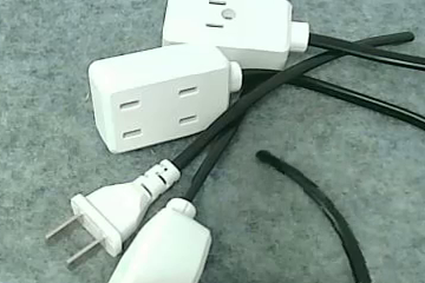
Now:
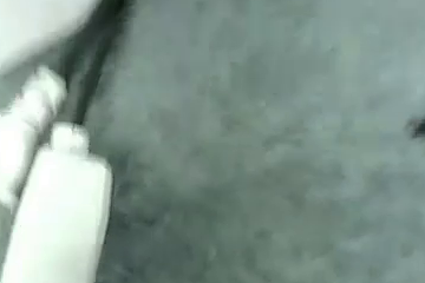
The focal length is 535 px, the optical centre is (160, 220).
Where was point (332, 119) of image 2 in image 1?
[382, 249]
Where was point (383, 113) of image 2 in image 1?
[423, 254]
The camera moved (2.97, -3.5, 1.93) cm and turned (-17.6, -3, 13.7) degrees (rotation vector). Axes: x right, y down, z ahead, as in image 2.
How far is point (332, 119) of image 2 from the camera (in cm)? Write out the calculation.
Match in image 1: (382, 249)
Lens distortion: small
With the camera's turn undone = (382, 249) rotated by (17.6, 3, -13.7) degrees = (407, 20)
Disparity in y = 20 − 119 = -99 px
Pixels from centre = 20 − 220 = -200 px
Depth = (focal length × move down − pixels from centre × move ahead) / disparity = (535 × (-3.5) − (-200) × 1.93) / (-99) = (-1872.5 − (-386)) / (-99) = -1486.5 / (-99) = 15.0 cm
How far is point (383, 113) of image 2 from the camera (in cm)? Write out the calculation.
Match in image 1: (423, 254)
Lens distortion: small
With the camera's turn undone = (423, 254) rotated by (17.6, 3, -13.7) degrees = (452, 14)
Disparity in y = 14 − 113 = -99 px
Pixels from centre = 14 − 220 = -206 px
Depth = (focal length × move down − pixels from centre × move ahead) / disparity = (535 × (-3.5) − (-206) × 1.93) / (-99) = (-1872.5 − (-397.58)) / (-99) = -1474.92 / (-99) = 14.9 cm
